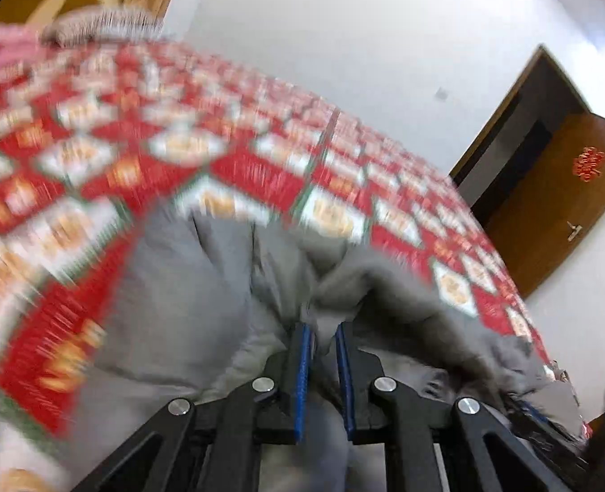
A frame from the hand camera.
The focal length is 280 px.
Find a grey padded jacket and give the pixel.
Answer:
(183, 318)
In terms of distance to the camera, which is greater: the surface at (482, 101) or the surface at (509, 152)? Reply in plain English.
Answer:
The surface at (509, 152), it's more distant.
how far between the surface at (376, 119) and the surface at (525, 221)
Reply in plain English.
Answer:
Roughly 5.1 feet in a straight line.
